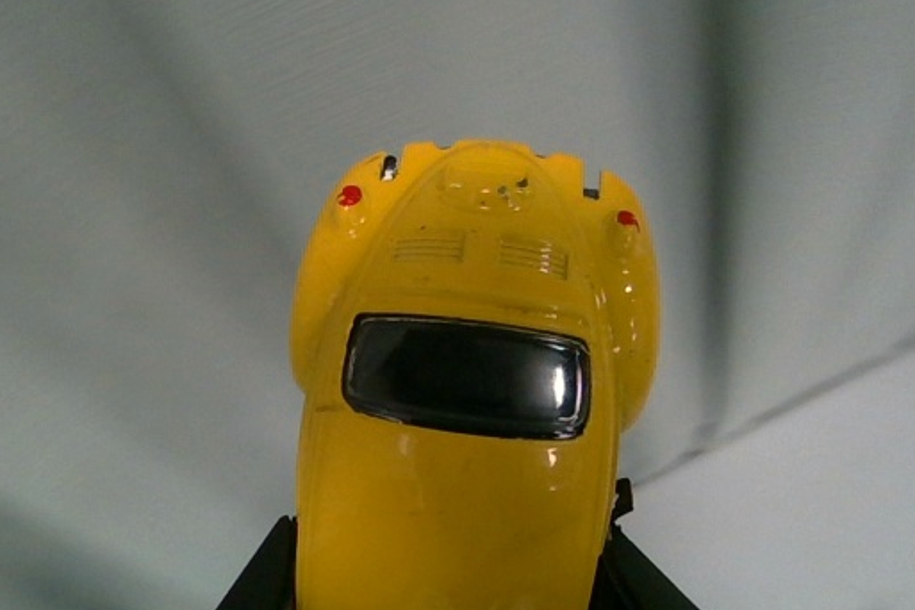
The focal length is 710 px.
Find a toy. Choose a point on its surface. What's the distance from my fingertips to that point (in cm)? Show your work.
Where the fingertips would meet: pixel (425, 522), depth ≈ 10.2 cm
Toy: pixel (477, 300), depth ≈ 7.9 cm
Ahead = object depth − fingertip depth = 7.9 − 10.2 = -2.3 cm
Right of the fingertips ≈ 0.4 cm
Down from the fingertips ≈ -2.9 cm
Total distance = √(ahead² + right² + down²) = √((-2.3)² + 0.4² + (-2.9)²) = 3.7 cm
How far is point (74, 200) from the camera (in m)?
0.166
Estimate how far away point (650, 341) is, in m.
0.084
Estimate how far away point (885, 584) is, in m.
0.367
